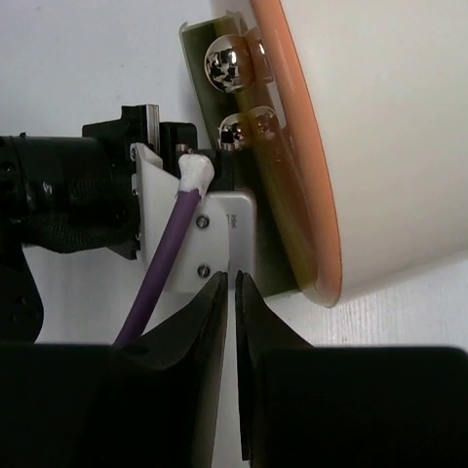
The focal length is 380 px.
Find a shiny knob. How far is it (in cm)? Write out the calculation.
Location: (229, 70)
Endpoints: (205, 68), (251, 59)
Size in pixels = sqrt((251 - 205)^2 + (68 - 59)^2) = 47 px
True size: about 2.1 cm
Distance = focal length * true size / size in pixels = 380 * 2.1 / 47 = 17.0 cm
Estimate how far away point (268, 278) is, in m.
0.27
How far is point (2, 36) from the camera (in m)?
0.41
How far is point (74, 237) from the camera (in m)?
0.19
